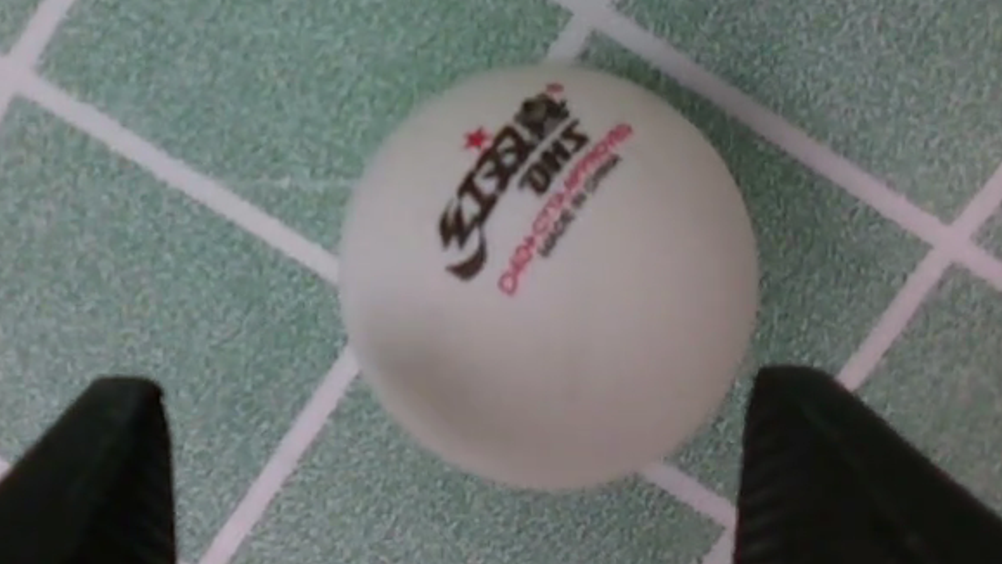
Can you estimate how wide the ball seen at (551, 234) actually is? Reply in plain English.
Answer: That'd be about 3.9 cm.
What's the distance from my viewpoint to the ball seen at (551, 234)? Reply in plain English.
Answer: It's roughly 13.5 cm from the lens.
